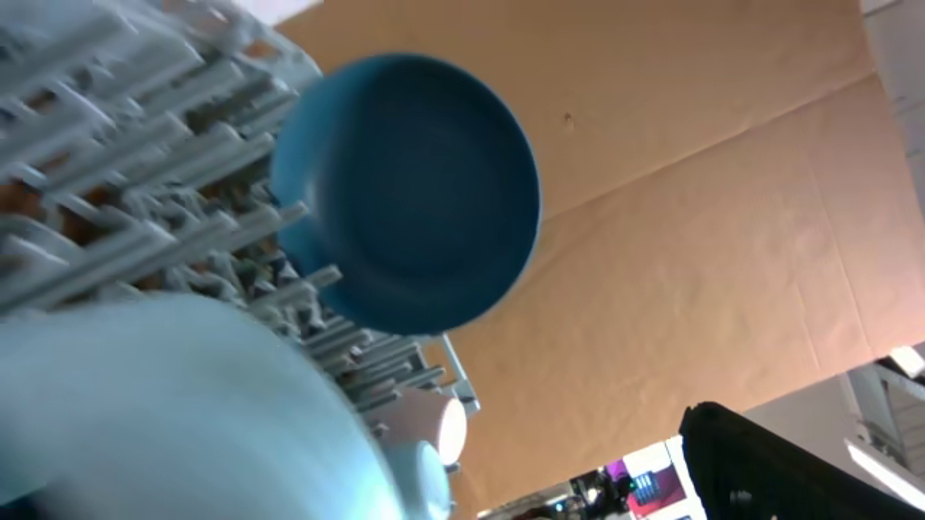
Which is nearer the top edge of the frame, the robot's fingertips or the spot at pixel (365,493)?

The robot's fingertips

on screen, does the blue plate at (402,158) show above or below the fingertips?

Above

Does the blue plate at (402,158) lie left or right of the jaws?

Left

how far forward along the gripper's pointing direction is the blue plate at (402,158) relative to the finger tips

Around 29.7 cm

